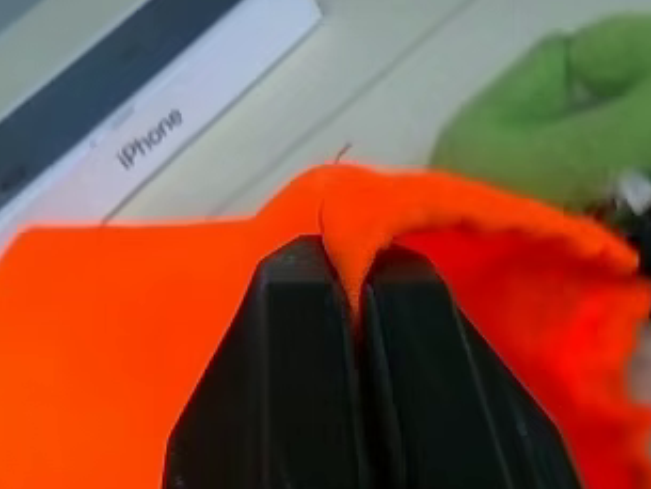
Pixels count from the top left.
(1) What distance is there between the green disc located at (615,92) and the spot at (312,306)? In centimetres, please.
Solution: ~14.5 centimetres
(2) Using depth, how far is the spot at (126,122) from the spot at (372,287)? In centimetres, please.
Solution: ~23.6 centimetres
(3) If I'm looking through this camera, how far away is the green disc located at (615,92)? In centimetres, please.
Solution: ~19.6 centimetres
